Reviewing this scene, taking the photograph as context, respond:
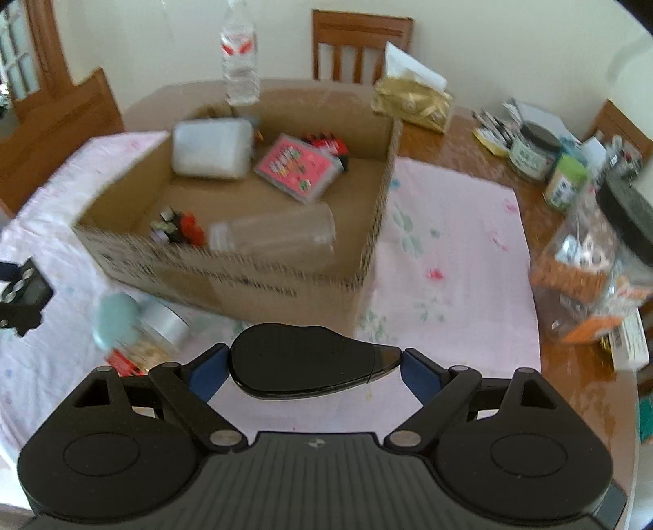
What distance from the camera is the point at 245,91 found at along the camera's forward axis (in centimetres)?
46.7

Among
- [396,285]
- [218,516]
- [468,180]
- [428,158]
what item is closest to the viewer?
[218,516]

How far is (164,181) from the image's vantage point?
305 millimetres

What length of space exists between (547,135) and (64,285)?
66.5cm

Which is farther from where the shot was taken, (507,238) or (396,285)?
(507,238)

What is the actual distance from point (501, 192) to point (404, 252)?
0.196 metres

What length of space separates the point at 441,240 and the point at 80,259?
396 millimetres

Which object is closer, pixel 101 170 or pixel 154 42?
pixel 101 170

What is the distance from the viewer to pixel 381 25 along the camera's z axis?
0.806 m

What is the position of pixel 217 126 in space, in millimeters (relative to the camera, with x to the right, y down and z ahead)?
(-103, -160, 277)

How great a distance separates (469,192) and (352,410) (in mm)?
291

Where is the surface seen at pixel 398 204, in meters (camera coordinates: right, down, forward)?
(0.090, -0.082, 0.314)

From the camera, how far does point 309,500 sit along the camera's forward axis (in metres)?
0.039

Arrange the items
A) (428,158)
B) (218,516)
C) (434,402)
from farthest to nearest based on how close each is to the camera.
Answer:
(428,158)
(434,402)
(218,516)

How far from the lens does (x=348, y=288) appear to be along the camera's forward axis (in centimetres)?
15.9

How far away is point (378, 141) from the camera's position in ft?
1.061

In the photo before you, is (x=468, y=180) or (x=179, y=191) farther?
(x=468, y=180)

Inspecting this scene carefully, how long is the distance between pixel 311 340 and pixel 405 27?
1202 millimetres

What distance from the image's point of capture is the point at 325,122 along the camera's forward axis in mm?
322

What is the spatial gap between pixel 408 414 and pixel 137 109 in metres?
0.760

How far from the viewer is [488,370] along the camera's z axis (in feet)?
0.674

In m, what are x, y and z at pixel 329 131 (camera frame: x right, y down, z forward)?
(0.015, -0.175, 0.330)

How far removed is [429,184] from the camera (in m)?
0.337
